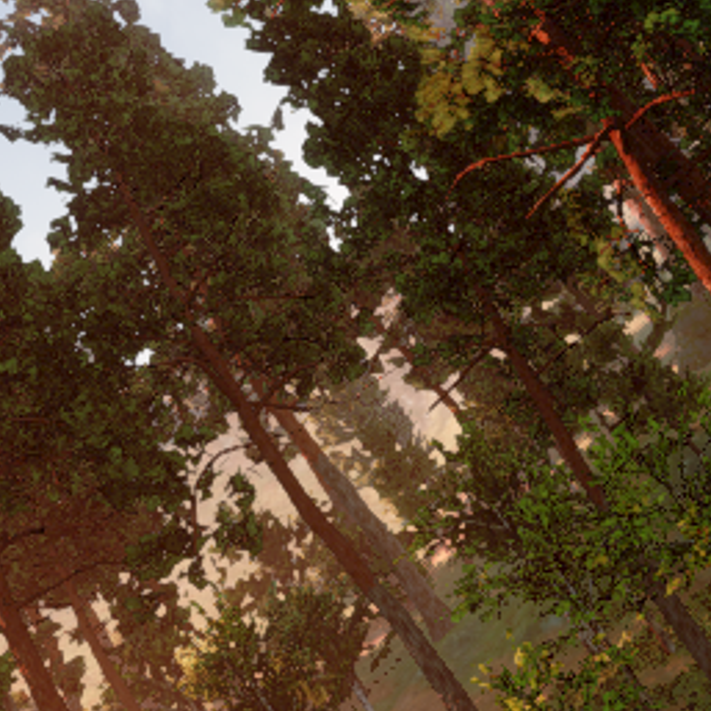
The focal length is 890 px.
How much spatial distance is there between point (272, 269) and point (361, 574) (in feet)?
33.3

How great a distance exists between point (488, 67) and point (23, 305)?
17290mm

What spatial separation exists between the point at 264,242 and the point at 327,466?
17.3m

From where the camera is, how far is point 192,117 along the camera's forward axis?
4686 cm

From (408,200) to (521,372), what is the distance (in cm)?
712

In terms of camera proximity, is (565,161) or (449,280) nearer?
(565,161)

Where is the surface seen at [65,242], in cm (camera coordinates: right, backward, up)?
(-998, -3292, 429)

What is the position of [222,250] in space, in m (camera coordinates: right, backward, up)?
(-4.22, -30.22, 3.70)

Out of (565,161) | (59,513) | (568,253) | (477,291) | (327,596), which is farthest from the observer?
(59,513)

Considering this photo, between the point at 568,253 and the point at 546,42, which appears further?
the point at 568,253

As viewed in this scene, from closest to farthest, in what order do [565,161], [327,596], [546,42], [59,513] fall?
[546,42]
[565,161]
[327,596]
[59,513]

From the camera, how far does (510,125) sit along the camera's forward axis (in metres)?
23.0

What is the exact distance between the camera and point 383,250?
53.1 metres

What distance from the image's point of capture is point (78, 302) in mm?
28938

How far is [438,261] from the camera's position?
23574mm

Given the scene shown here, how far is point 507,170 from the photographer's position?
25.0m

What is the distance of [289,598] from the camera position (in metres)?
32.8

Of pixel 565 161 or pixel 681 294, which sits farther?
pixel 565 161

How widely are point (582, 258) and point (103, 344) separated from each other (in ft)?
48.1

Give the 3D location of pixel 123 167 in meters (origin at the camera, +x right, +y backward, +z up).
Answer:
(-7.67, -30.92, 6.60)

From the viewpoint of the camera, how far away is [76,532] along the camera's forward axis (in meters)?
43.4

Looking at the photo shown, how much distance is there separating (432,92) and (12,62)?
19458 millimetres

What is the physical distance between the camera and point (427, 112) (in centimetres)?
1848
